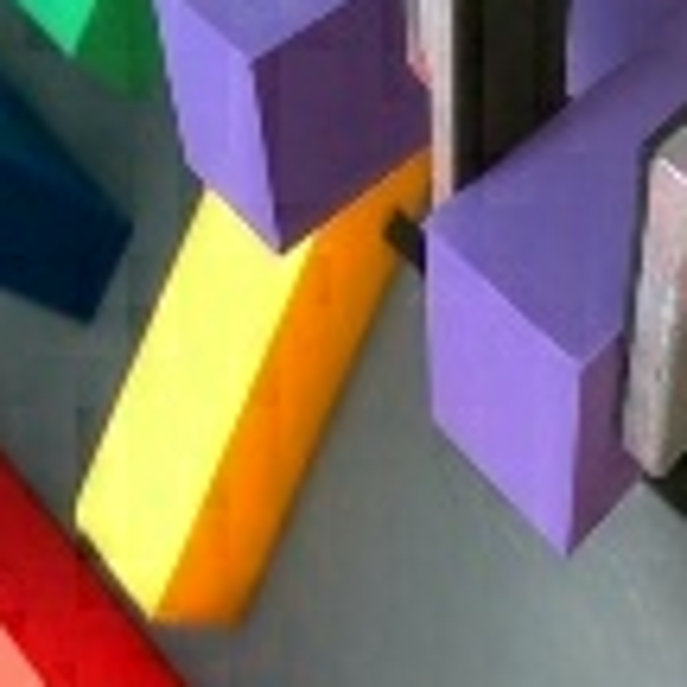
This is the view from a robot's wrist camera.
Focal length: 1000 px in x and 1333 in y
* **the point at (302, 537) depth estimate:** 30 cm
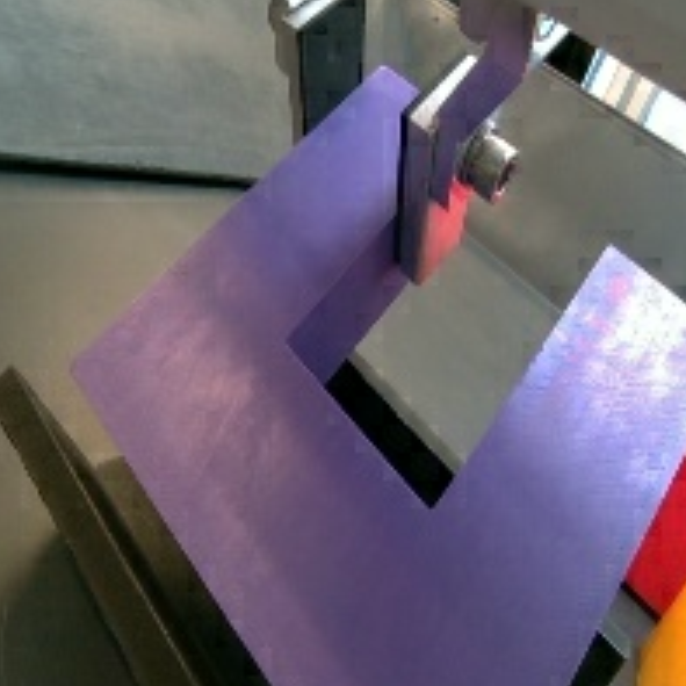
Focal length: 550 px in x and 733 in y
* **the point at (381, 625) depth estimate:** 13 cm
